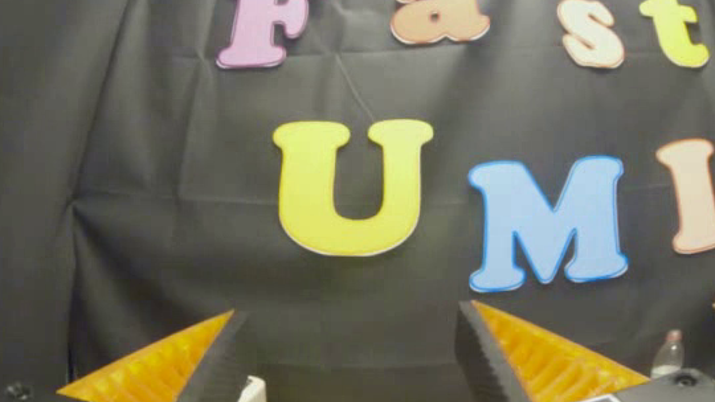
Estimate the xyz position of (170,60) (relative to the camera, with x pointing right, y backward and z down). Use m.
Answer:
(-0.528, -1.038, -0.430)

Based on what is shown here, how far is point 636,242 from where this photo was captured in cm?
81.7

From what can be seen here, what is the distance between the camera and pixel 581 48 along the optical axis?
93.2 centimetres

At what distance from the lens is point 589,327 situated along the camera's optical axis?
0.801 meters

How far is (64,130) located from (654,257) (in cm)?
144.9

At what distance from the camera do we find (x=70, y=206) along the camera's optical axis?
2.934 ft

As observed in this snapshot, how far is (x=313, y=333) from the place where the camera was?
875 mm

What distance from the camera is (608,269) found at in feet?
2.688

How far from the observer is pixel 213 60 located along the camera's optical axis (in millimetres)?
1026

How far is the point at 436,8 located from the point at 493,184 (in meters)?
0.555

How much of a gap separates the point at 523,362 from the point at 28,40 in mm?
1064

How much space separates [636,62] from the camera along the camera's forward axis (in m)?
0.901

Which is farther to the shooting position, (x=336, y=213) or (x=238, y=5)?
(x=238, y=5)

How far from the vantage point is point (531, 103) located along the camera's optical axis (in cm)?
92.2

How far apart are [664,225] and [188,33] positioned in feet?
4.519

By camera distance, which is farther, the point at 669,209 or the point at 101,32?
the point at 101,32

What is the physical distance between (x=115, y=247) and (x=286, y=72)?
66.9 cm

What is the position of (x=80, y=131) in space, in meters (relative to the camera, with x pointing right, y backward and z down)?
(-0.726, -0.925, -0.173)

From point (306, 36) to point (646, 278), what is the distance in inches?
42.84

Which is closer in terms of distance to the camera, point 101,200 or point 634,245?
point 634,245

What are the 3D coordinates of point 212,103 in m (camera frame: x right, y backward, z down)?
(-0.368, -0.998, -0.270)
